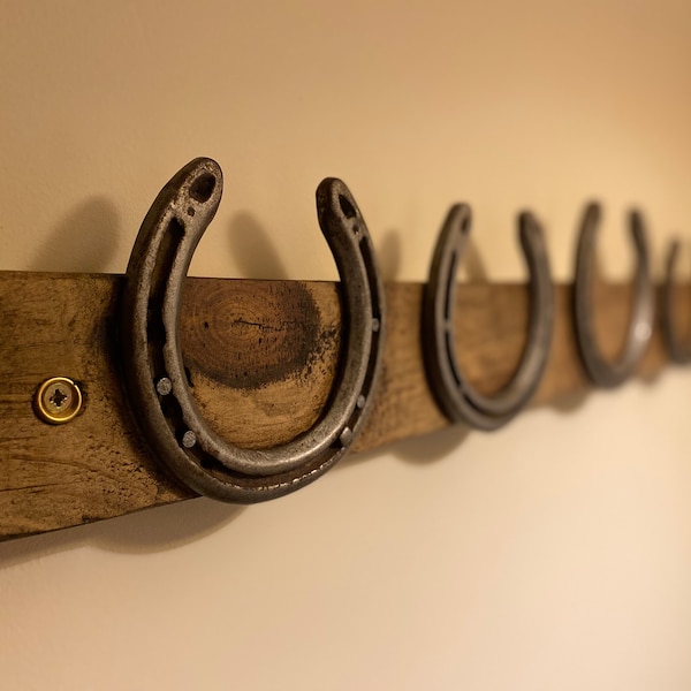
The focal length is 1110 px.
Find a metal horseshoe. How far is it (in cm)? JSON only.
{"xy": [165, 355], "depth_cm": 41.5}
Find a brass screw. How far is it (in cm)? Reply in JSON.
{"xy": [58, 400], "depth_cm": 40.0}
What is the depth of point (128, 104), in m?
0.454
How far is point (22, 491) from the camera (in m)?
0.392
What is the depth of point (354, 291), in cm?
49.0
